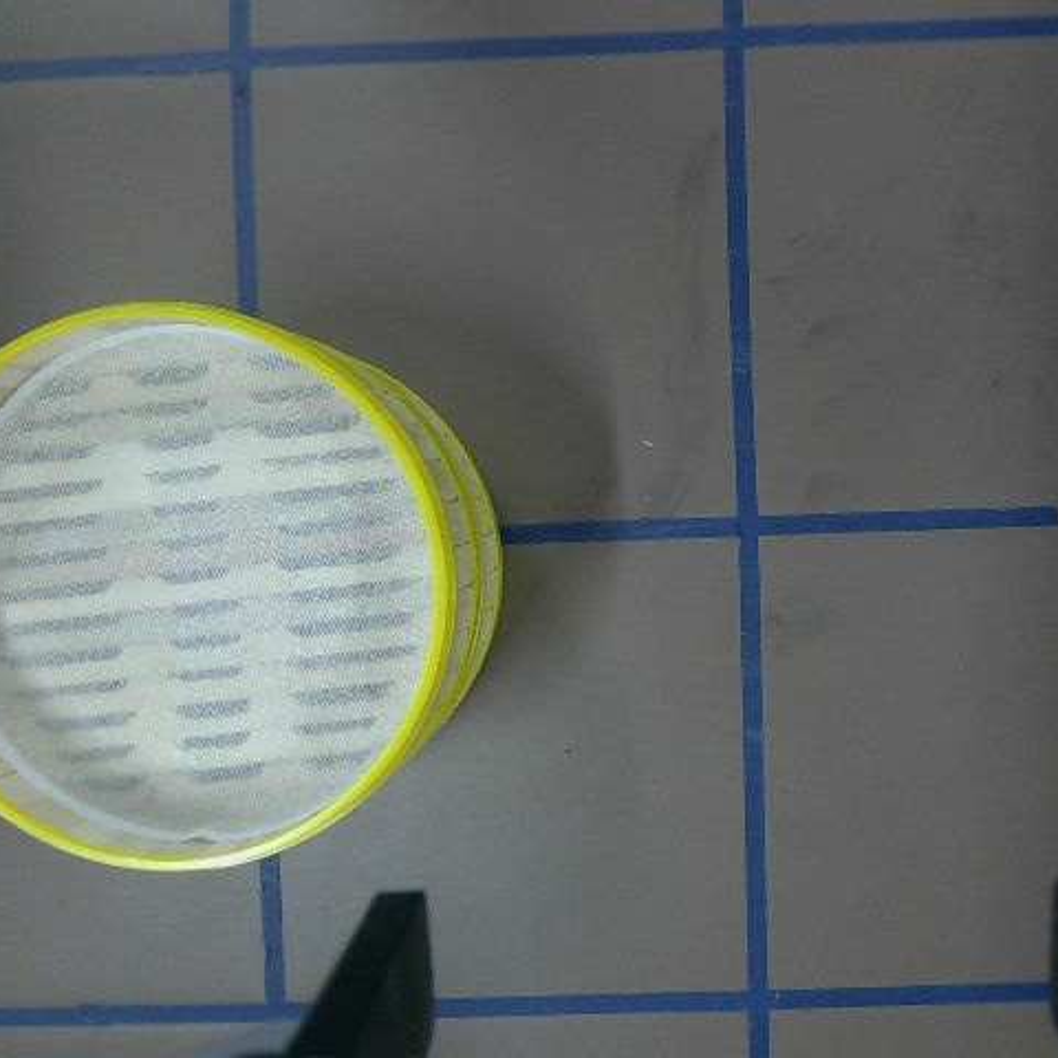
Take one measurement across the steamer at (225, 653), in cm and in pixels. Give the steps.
Physical span ≈ 21.0 cm
Edge pixels: (225, 311), (225, 867)
Apparent span = 867 - 311 = 556 px
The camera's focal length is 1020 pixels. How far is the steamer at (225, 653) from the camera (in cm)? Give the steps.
Distance from the camera = focal length × physical span / apparent span = 1020 × 21.0 / 556 = 38.5 cm
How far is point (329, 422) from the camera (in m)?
0.414
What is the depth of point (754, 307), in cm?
49.7
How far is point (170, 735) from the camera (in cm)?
42.0
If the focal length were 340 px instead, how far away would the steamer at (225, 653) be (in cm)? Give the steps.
Distance from the camera = focal length × physical span / apparent span = 340 × 21.0 / 556 = 12.8 cm
